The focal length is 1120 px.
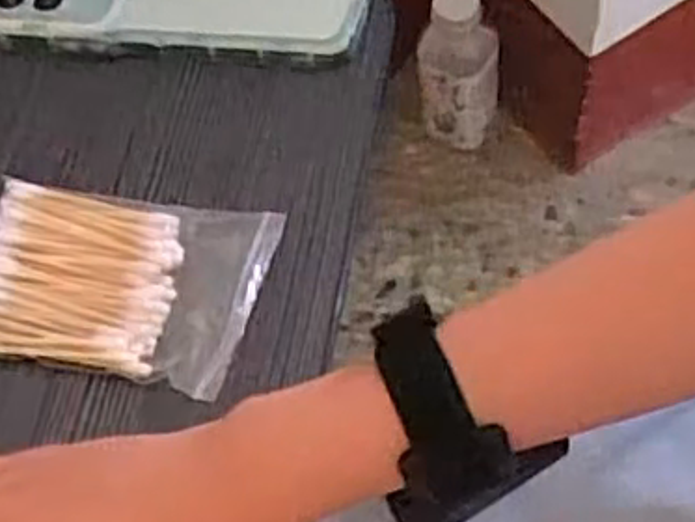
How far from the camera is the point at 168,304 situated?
0.423 m

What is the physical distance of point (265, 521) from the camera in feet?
1.184

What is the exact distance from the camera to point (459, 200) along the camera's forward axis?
99.8 cm

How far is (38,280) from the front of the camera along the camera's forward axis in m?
0.429

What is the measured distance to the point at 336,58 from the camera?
47.4 cm

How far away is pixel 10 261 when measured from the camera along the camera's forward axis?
1.420ft

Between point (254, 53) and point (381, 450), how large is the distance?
0.197m

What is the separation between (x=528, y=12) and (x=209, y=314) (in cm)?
58.1

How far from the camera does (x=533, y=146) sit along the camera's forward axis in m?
0.999

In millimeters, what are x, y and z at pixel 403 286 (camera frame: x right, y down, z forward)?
(50, 21, 970)

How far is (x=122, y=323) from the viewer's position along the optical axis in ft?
1.363

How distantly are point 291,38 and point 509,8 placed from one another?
476 mm

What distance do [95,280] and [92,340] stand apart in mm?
24

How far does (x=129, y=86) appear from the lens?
0.490 m

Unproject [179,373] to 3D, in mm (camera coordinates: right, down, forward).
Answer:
(-58, 39, 405)

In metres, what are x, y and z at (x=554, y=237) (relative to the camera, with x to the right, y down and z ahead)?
(0.184, -0.021, 0.978)
